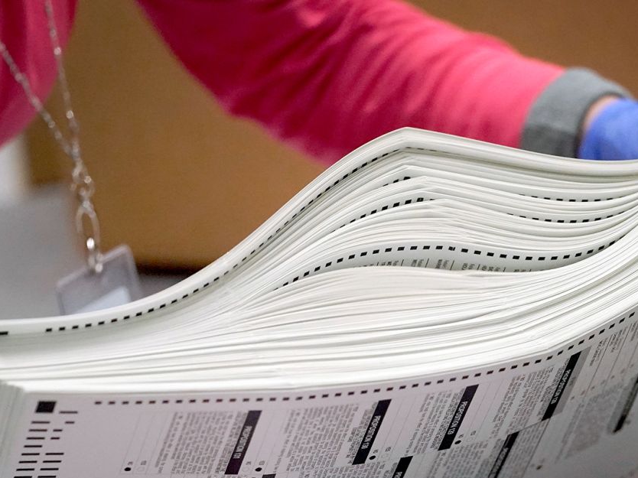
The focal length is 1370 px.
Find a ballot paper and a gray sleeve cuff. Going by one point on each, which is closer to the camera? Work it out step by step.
Ballot paper: pixel (388, 358), depth ≈ 65.7 cm
Gray sleeve cuff: pixel (564, 111), depth ≈ 91.9 cm
Depths: 65.7 < 91.9
Answer: ballot paper
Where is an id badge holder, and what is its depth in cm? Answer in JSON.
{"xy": [101, 284], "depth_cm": 85.3}
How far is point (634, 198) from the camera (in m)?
0.729
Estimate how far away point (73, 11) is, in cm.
90.0
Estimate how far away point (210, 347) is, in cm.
64.4
